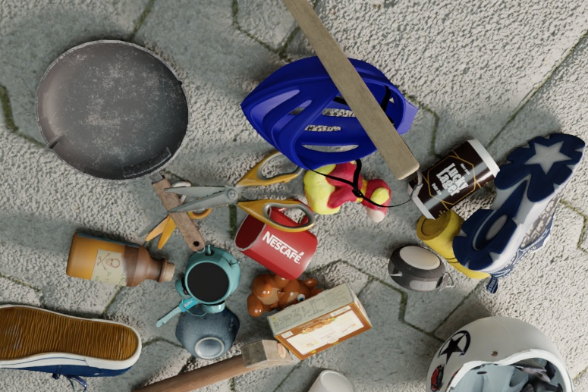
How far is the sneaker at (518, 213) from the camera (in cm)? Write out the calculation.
Edges: (583, 141), (487, 290)
Physical size across the view ~ 27.8 cm
Size in the image = sqrt((583 - 487)**2 + (290 - 141)**2) = 177 px
Focal length ~ 700 px
Distance from the camera = focal length * physical size / size in the image = 700 * 27.8 / 177 = 109.9 cm
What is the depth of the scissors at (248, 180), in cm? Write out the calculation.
Edges: (164, 190), (313, 212)
Physical size across the view ~ 21.8 cm
Size in the image = sqrt((313 - 164)**2 + (212 - 190)**2) = 151 px
Distance from the camera = focal length * physical size / size in the image = 700 * 21.8 / 151 = 101.1 cm
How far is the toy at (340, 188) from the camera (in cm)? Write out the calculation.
Edges: (303, 182), (391, 195)
Physical size across the view ~ 13.5 cm
Size in the image = sqrt((391 - 303)**2 + (195 - 182)**2) = 89 px
Distance from the camera = focal length * physical size / size in the image = 700 * 13.5 / 89 = 106.2 cm
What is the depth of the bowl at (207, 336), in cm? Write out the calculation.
Edges: (175, 330), (238, 330)
Physical size across the view ~ 10.6 cm
Size in the image = 238 - 175 = 63 px
Distance from the camera = focal length * physical size / size in the image = 700 * 10.6 / 63 = 117.8 cm
